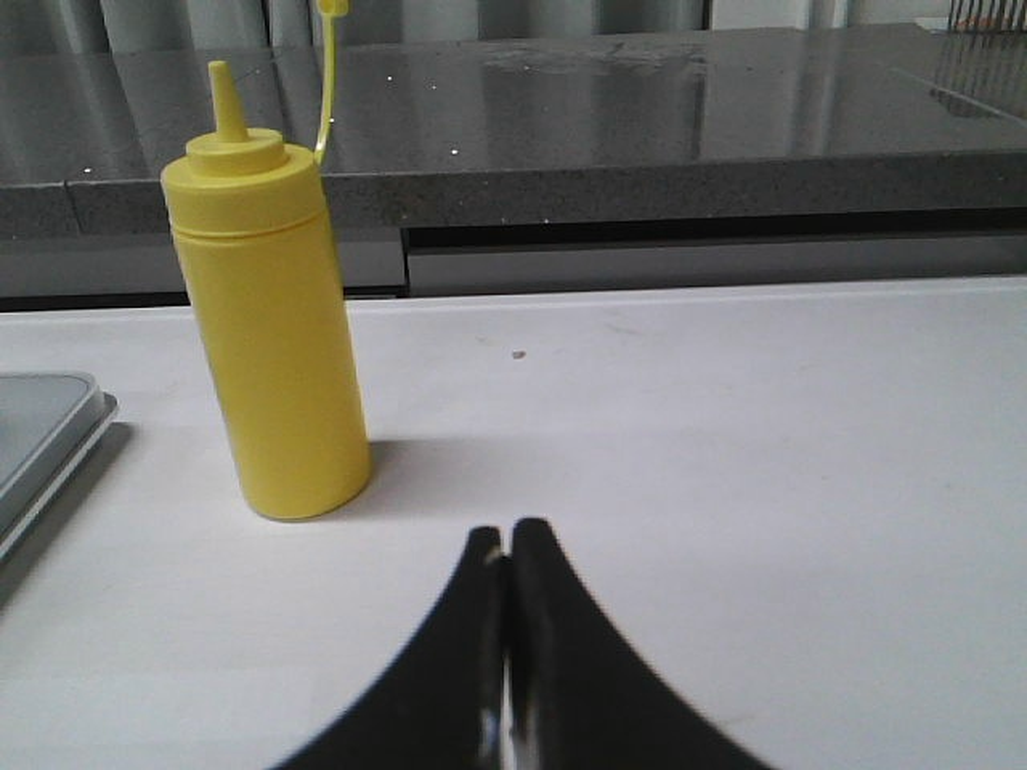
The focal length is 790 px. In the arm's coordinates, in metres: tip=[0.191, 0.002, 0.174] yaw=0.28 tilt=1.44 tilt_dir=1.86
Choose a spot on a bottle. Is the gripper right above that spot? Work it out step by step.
Bottle: pixel (251, 228)
Spot straight below the gripper: below the image
Gap right in the image ≈ -0.103 m
Gap up in the image ≈ 0.206 m
Image right, in the arm's axes = (cos(yaw), sin(yaw)) = (cos(0.28), sin(0.28)) = (0.961, 0.276)
Image up, in the arm's axes = (-sin(yaw), cos(yaw)) = (-0.276, 0.961)
Move = gap right × image right + gap up × image up = -0.103 × (0.961, 0.276) + 0.206 × (-0.276, 0.961) = (-0.156, 0.170) m
Target = tip + move = (0.191, 0.002) + (-0.156, 0.170) = (0.035, 0.172) m
Length of the move = √((-0.156)² + 0.170²) = 0.231 m
Lined up (within 0.02 m)? 0.231 ≥ 0.02, so no
